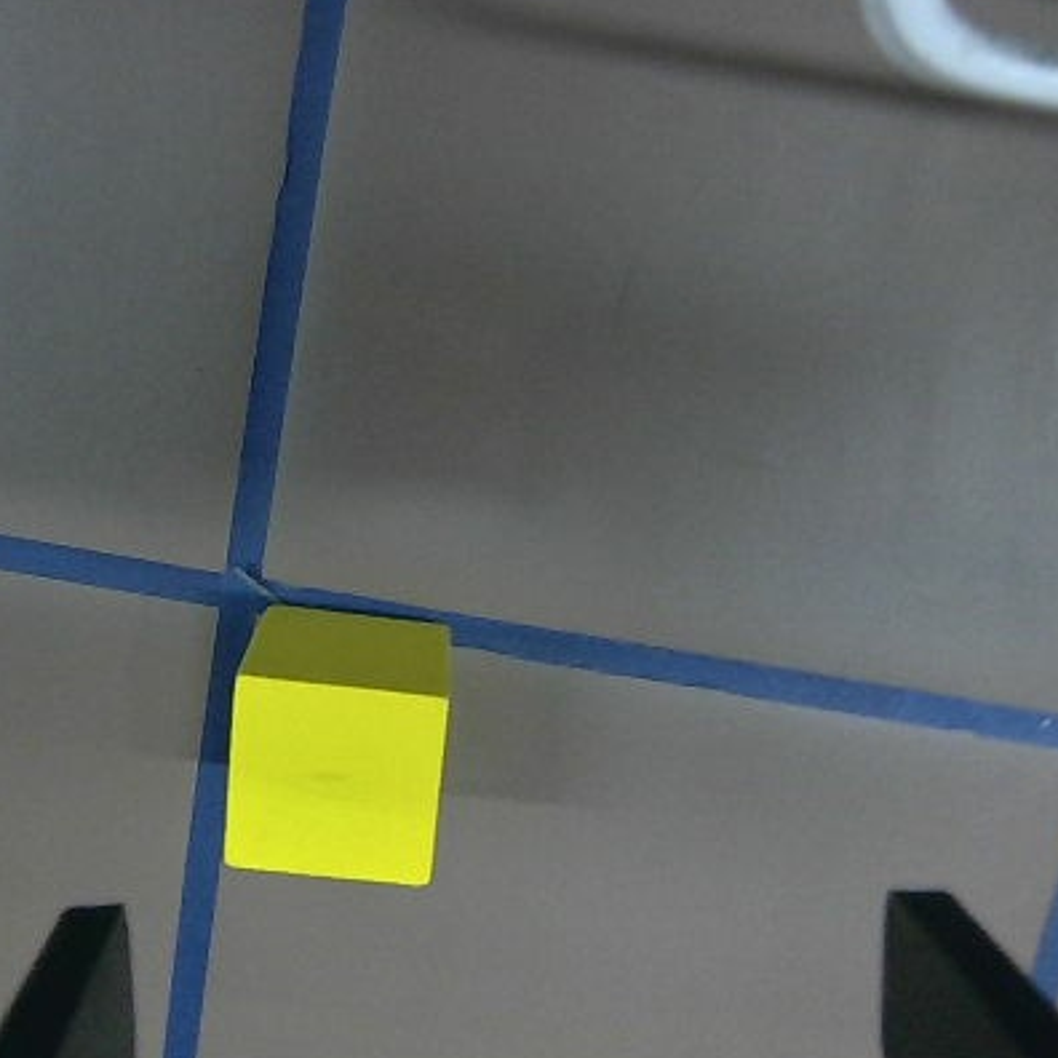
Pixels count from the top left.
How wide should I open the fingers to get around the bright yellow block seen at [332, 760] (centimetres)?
roughly 5.1 centimetres
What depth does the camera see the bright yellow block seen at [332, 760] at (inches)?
Roughly 11.6 inches from the viewpoint.
